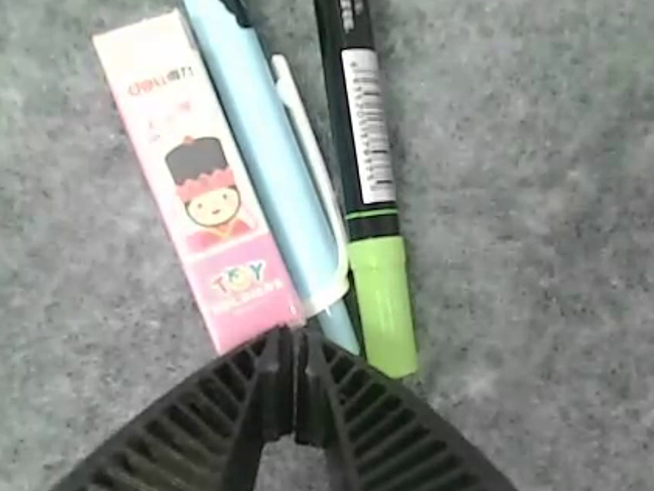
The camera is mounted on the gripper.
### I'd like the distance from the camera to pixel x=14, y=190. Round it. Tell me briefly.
Somewhere near 13 centimetres.

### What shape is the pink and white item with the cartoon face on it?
It is a long, narrow rectangular block.

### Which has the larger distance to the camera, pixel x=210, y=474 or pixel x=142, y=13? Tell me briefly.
Farther: pixel x=142, y=13

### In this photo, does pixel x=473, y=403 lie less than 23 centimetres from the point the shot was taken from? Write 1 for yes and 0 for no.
1

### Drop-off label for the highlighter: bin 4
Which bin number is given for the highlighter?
The highlighter should go in bin 4.

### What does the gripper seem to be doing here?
Reaching for stationery items

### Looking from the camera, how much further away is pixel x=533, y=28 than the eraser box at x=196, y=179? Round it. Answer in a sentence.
Pixel x=533, y=28 is farther by 2 centimetres.

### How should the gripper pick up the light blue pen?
Grip across its barrel, avoiding the neighbouring items

